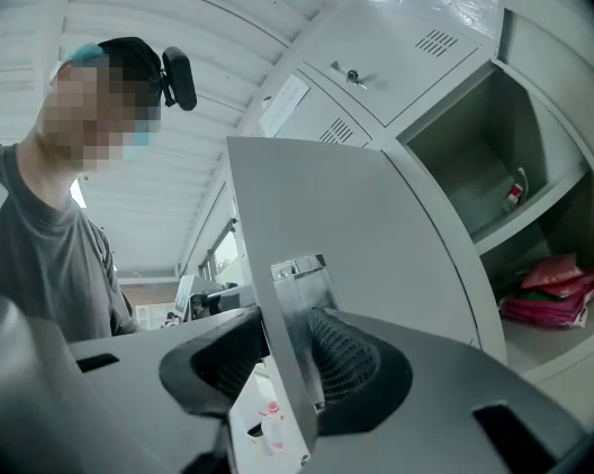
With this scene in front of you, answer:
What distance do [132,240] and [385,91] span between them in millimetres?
3956

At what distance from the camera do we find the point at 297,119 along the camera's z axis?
0.412 m

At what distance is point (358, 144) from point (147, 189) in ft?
8.233

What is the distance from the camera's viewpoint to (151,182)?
1.643m

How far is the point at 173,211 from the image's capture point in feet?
7.458

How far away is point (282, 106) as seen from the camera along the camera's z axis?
46.0 centimetres

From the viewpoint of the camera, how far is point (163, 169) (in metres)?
1.569

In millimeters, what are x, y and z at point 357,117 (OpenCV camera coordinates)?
(123, -238, 289)

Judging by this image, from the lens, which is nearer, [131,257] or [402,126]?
[402,126]

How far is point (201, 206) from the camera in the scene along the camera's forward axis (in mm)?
2268

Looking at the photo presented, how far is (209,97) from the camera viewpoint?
112.3 cm

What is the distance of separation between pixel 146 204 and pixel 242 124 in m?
1.811

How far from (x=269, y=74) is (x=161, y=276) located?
4.883m

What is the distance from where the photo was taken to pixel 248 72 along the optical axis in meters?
1.049

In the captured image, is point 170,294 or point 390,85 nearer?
point 390,85

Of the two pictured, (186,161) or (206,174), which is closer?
(186,161)

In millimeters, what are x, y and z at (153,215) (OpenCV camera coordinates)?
(-2222, -324, 2144)

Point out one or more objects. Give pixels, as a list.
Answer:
- metal latch plate [299, 299]
